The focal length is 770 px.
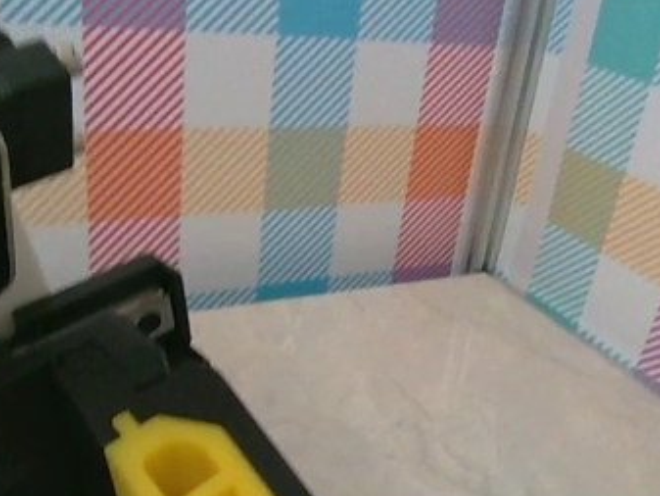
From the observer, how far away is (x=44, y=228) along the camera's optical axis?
0.707 m

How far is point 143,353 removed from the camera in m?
0.149

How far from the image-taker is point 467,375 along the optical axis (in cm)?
68.9

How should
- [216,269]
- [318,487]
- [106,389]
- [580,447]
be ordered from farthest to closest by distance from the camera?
[216,269] > [580,447] > [318,487] > [106,389]

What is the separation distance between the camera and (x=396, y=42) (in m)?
0.798

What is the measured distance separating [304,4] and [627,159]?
34.9 cm

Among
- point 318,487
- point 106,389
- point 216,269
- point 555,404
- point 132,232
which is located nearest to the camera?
point 106,389

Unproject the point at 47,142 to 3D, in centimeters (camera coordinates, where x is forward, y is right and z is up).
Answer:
(11.6, -4.1, 1.5)

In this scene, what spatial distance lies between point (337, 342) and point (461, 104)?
321mm

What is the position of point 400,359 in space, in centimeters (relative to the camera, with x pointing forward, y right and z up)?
(70.3, 6.5, -10.3)

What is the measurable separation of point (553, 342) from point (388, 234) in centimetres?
23.1

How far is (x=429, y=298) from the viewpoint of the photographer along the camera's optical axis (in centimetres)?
82.4

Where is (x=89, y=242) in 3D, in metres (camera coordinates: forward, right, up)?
(0.732, -0.224, 0.004)

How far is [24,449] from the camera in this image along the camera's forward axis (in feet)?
0.480

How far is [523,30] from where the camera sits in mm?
843

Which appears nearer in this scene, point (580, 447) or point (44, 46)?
point (44, 46)

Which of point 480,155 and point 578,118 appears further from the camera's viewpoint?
point 480,155

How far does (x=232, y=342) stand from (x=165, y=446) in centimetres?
57.1

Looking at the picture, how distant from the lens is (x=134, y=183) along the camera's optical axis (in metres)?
0.729

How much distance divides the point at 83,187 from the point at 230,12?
8.05 inches

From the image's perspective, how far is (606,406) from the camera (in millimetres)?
665

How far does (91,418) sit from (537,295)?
0.804 meters

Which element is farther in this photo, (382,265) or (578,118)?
(382,265)
